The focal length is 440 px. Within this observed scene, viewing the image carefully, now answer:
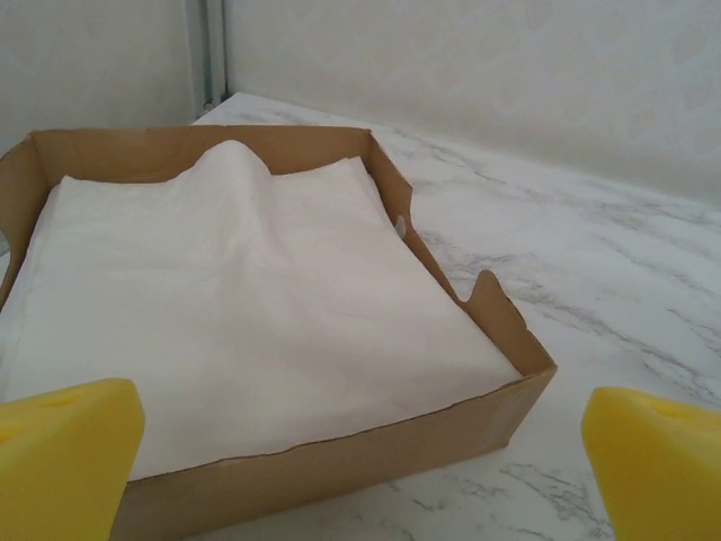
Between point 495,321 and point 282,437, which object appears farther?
point 495,321

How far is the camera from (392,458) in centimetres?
16.0

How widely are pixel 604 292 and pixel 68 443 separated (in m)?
0.310

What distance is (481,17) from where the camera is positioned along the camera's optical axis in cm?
40.2

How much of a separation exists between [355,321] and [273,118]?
0.979 ft

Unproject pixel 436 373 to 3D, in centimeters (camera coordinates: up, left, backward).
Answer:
(-4.4, -3.3, -18.6)

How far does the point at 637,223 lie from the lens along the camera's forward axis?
0.375m

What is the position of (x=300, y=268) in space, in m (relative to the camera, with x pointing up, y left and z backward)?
(0.000, 0.029, -0.221)

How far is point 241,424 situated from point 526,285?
20.7 centimetres

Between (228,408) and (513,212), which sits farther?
(513,212)

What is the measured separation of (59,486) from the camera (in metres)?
0.071

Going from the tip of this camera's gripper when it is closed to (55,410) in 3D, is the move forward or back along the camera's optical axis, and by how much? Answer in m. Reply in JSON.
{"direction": "back", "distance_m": 0.020}

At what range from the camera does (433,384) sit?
0.181 metres

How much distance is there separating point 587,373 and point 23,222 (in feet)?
1.005

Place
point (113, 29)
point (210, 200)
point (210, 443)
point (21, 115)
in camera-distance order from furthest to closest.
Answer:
point (113, 29)
point (21, 115)
point (210, 200)
point (210, 443)

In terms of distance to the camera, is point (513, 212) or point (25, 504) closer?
point (25, 504)

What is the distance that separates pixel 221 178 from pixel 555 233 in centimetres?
25.1

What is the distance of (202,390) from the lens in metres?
0.164

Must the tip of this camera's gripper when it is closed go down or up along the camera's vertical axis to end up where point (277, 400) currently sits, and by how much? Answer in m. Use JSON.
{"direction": "down", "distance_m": 0.020}

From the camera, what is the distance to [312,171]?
299 mm

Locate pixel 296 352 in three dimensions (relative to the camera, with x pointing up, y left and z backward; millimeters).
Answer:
(-34, 26, -182)

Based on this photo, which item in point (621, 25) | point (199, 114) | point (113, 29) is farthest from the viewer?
point (199, 114)

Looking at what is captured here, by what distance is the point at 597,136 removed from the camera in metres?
0.438

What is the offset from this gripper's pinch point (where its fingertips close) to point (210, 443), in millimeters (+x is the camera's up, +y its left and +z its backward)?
(-31, 52, -56)

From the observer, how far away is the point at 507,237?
0.331m

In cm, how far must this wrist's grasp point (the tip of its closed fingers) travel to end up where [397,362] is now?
9.4

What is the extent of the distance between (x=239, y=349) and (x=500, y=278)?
0.184m
